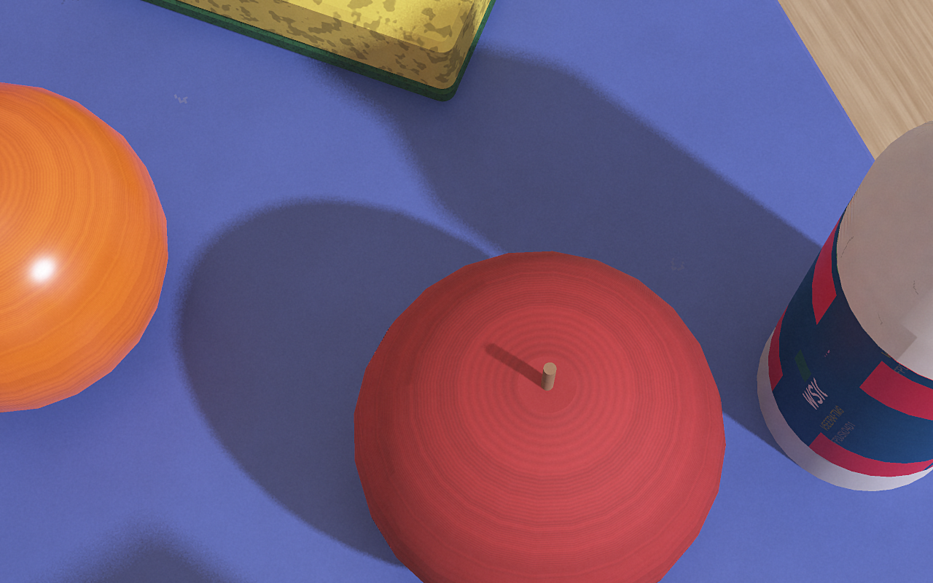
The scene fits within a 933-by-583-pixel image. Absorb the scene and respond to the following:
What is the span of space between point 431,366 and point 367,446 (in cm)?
2.4

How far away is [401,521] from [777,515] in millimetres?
105

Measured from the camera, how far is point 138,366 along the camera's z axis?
366 mm

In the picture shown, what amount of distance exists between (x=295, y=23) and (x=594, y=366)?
0.479ft

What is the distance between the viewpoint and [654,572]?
11.84 inches

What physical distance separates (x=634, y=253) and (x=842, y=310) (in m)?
0.097

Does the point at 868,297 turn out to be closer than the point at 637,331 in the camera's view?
Yes

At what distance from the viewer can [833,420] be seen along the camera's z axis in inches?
12.64

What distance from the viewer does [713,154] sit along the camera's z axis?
0.387 meters

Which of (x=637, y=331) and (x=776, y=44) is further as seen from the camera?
(x=776, y=44)

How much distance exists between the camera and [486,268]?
30.9 cm

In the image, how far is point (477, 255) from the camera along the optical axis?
377 millimetres

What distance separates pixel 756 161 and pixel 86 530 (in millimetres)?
197

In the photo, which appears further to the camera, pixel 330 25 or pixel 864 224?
pixel 330 25

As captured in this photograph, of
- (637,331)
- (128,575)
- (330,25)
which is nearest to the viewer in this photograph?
(637,331)

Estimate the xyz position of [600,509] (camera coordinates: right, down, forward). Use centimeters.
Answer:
(2.6, 4.3, 28.3)

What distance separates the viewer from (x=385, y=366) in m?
0.303

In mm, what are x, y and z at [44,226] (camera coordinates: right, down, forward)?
(-90, -14, 307)

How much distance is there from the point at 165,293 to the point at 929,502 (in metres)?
0.199

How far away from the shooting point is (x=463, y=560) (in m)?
0.291

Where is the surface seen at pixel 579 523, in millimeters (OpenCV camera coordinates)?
(22, 46, 283)

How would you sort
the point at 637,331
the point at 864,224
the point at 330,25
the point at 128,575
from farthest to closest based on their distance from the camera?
1. the point at 330,25
2. the point at 128,575
3. the point at 637,331
4. the point at 864,224

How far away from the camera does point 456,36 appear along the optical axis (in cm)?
36.9
